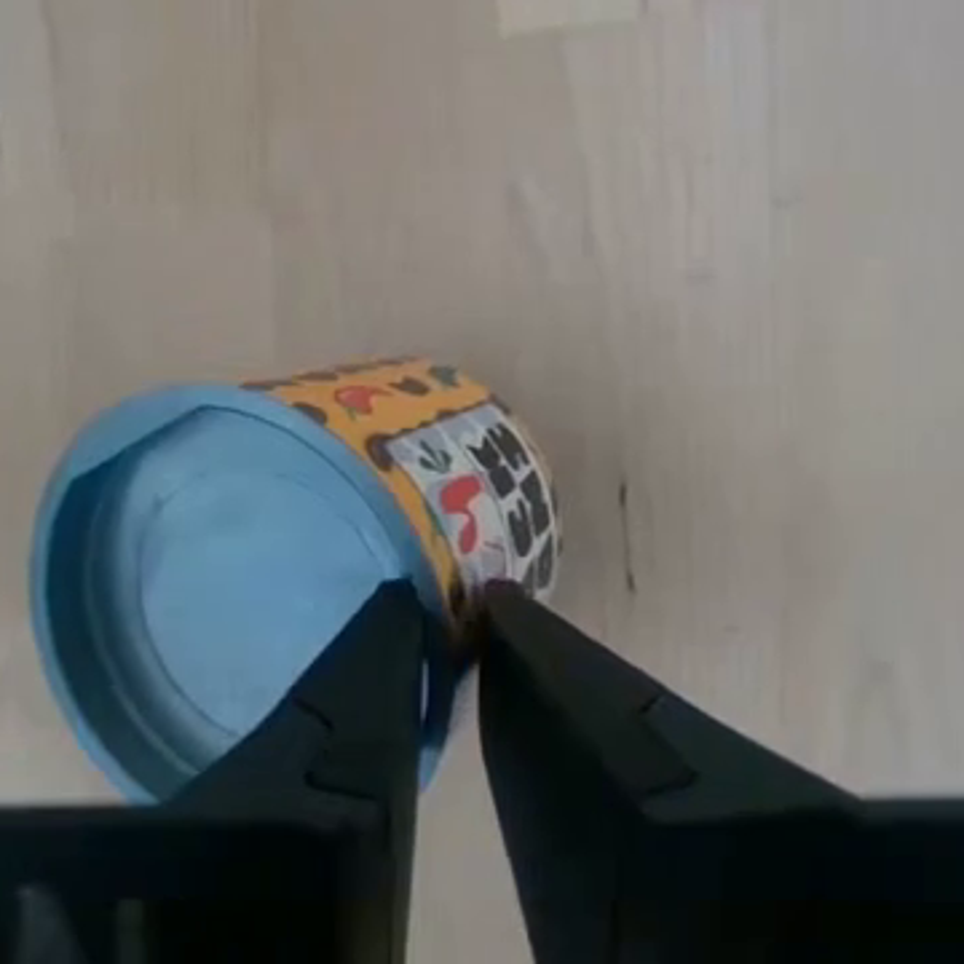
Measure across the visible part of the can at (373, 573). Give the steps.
Actual size ≈ 7.7 cm
Edge pixels: (34, 594), (558, 562)
Size in pixels = √((558 − 34)² + (594 − 562)²) = 525 px
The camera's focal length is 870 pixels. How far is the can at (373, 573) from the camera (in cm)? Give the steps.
Distance from the camera = focal length × actual size ÷ size in pixels = 870 × 7.7 ÷ 525 = 12.8 cm
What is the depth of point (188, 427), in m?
0.116
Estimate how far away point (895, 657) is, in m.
0.154
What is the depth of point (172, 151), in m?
0.178
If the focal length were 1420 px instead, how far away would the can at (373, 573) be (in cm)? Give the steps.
Distance from the camera = focal length × actual size ÷ size in pixels = 1420 × 7.7 ÷ 525 = 20.8 cm
